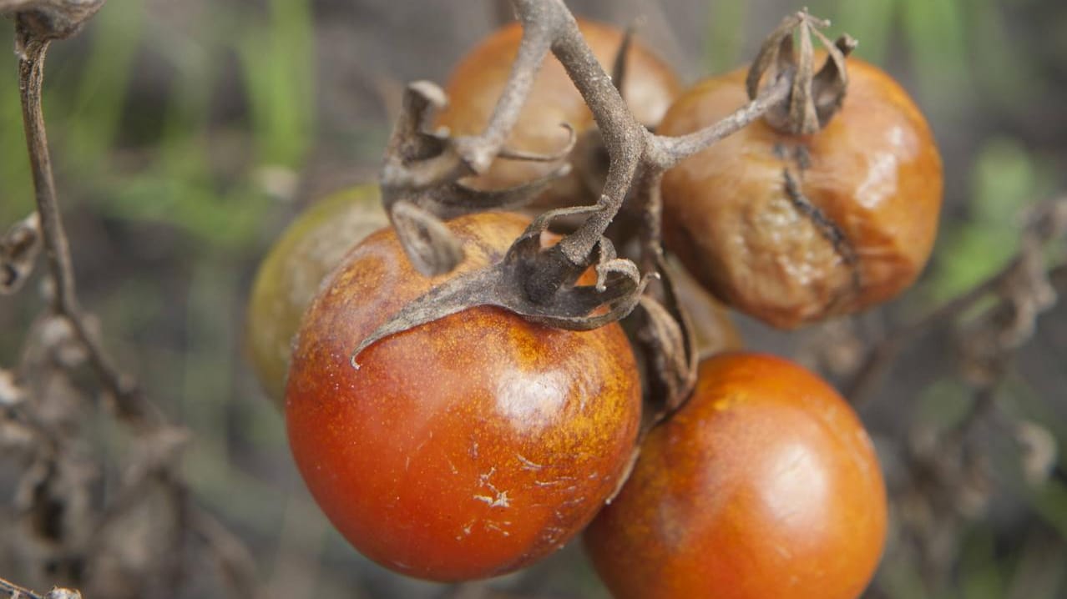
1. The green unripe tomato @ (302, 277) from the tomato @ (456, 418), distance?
roughly 6.6 cm
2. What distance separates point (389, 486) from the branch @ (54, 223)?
Somewhere around 7.0 cm.
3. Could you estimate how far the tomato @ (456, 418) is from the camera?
The camera is 20.9 cm from the tomato @ (456, 418).
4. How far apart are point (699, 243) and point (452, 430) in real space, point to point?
Close to 5.6 cm.
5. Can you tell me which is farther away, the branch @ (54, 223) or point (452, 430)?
The branch @ (54, 223) sits farther back.
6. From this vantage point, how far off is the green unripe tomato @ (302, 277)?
That's 26.5 cm.
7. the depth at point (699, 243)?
Depth: 24.4 cm.
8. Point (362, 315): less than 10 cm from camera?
No
